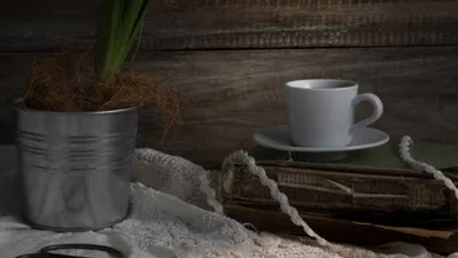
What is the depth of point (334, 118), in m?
1.126
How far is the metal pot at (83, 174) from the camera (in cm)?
107.4
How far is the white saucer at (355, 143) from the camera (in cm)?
116.3
